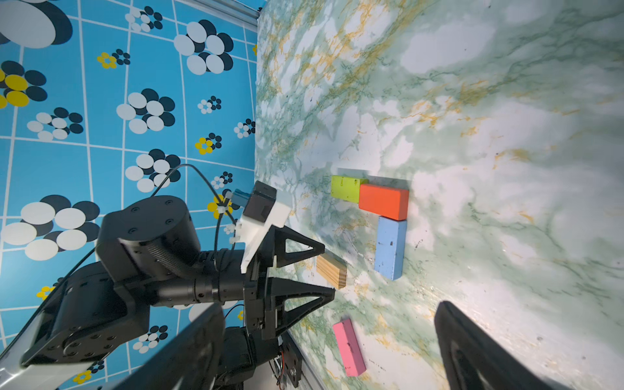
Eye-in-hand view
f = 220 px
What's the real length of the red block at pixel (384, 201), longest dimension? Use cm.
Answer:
5.4
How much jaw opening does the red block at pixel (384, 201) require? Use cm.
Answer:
2.9
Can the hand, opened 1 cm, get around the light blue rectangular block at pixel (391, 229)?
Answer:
no
